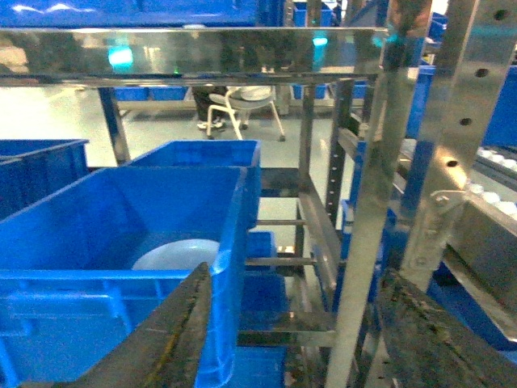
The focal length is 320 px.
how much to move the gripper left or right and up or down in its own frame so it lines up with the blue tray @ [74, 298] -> Left by 7.8 in / down by 6.8 in
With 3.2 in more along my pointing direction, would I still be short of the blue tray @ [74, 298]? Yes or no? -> Yes
